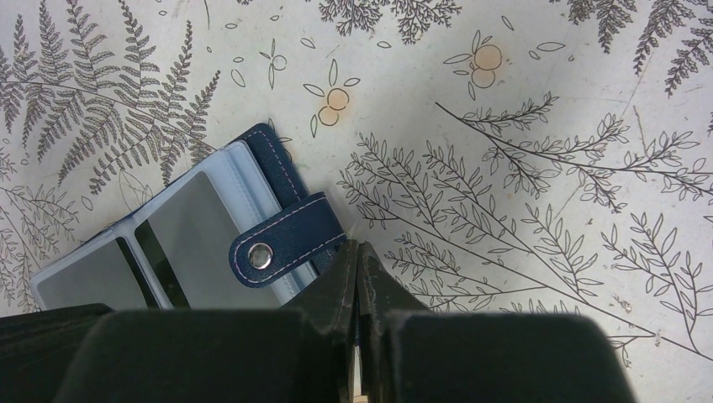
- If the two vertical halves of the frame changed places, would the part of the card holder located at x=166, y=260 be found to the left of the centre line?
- no
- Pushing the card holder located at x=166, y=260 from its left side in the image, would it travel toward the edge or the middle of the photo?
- the middle
